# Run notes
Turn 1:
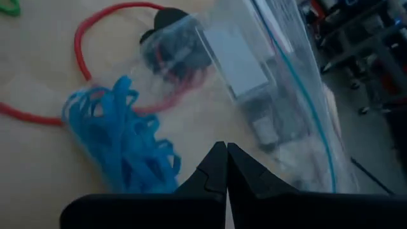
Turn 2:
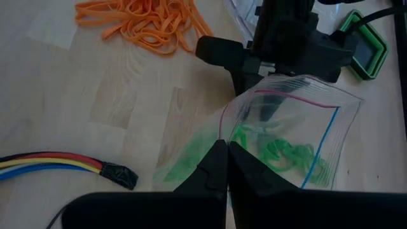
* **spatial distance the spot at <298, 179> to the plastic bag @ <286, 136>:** 6.4 cm
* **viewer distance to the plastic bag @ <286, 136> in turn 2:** 31.0 cm
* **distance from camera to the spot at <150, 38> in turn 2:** 27.2 cm
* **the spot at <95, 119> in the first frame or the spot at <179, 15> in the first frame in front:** the spot at <95, 119> in the first frame
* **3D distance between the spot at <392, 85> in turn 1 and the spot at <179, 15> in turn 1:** 401.0 cm
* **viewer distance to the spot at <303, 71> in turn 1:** 24.4 cm
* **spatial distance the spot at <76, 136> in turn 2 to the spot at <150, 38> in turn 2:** 14.9 cm
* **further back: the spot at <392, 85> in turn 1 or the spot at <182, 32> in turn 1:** the spot at <392, 85> in turn 1
